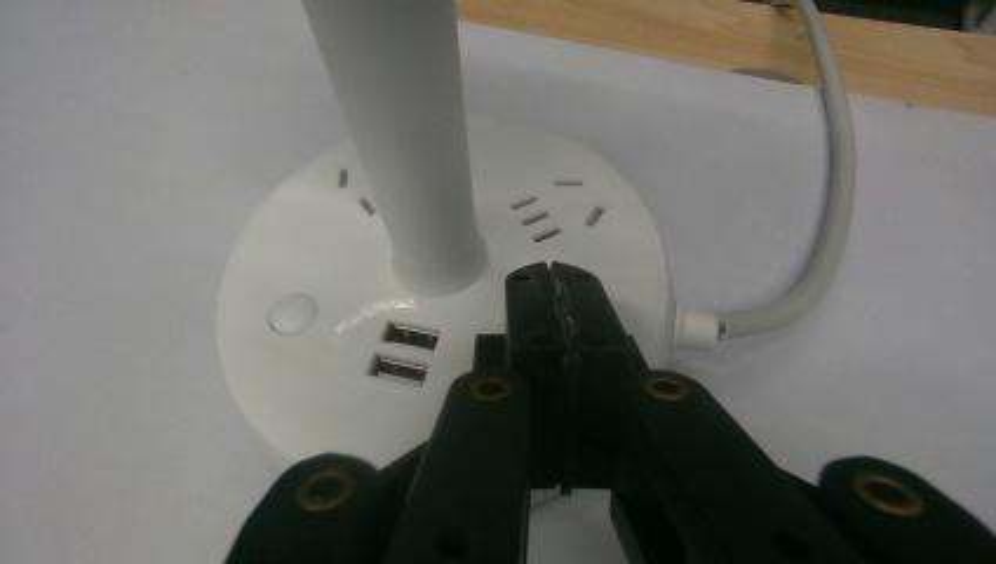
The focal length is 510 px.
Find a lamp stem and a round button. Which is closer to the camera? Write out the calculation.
Lamp stem: pixel (400, 142), depth: about 9.0 cm
Round button: pixel (292, 313), depth: about 12.4 cm
Depths: 9.0 < 12.4
Closer to the camera: lamp stem
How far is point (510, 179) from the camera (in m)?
0.145
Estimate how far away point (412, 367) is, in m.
0.115
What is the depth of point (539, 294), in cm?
9.3
